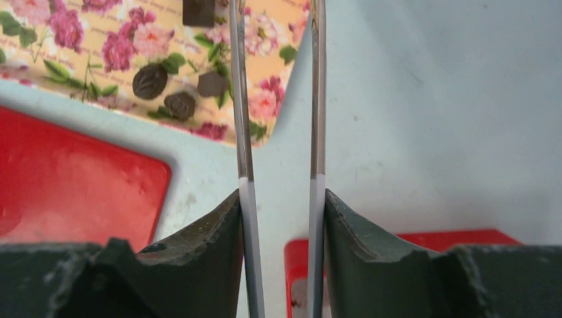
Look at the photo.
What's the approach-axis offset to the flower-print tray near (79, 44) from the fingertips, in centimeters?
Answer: 16.5 cm
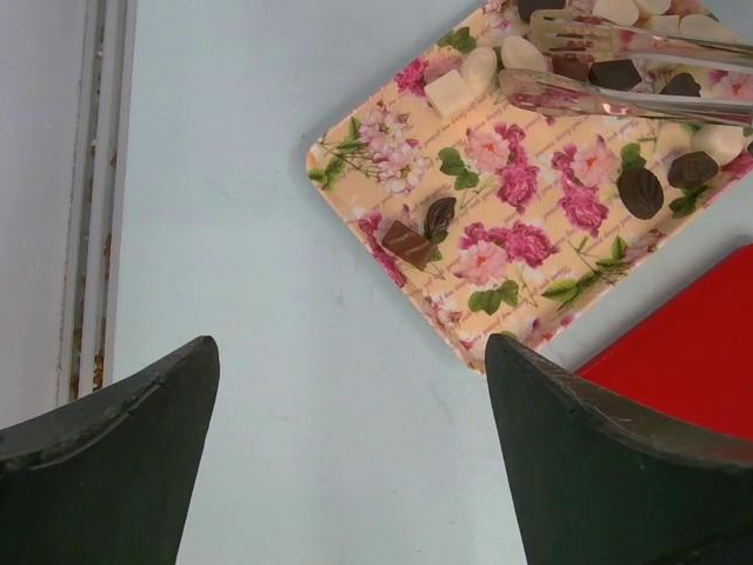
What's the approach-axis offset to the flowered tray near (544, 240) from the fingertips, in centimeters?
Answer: 16.9 cm
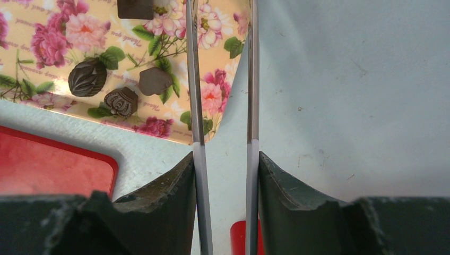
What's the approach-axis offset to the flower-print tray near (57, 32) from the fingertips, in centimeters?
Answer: 10.2 cm
